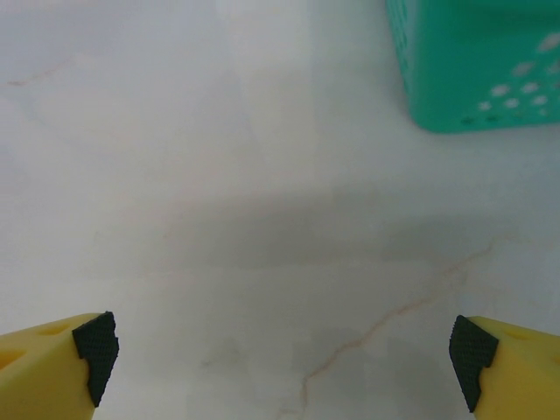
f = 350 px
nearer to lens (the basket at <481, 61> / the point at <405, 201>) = basket at <481, 61>
